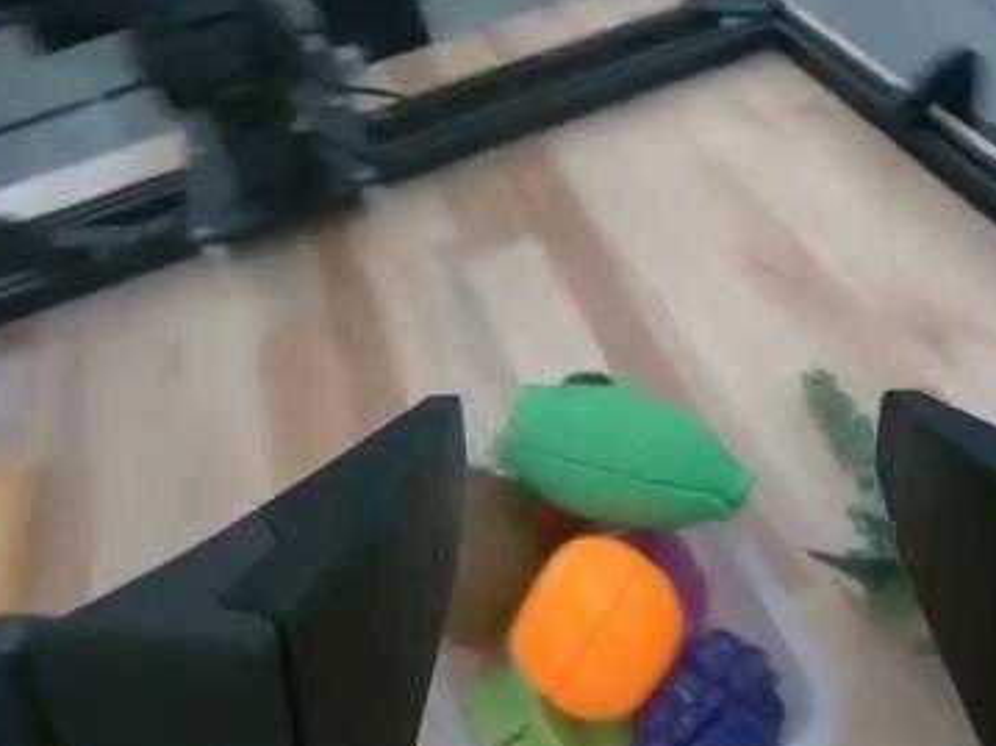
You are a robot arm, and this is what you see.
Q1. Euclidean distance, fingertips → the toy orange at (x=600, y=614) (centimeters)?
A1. Roughly 18 centimeters

